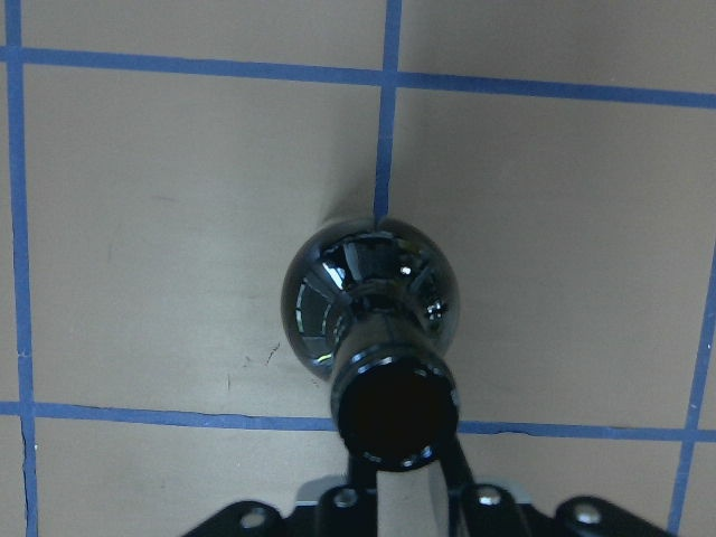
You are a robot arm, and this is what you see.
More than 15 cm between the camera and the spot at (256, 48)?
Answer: Yes.
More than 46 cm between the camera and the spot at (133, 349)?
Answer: No.
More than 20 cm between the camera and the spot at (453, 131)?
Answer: Yes.
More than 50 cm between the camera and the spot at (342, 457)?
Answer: No.
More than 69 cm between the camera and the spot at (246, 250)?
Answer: No.
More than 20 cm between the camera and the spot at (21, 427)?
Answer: Yes.
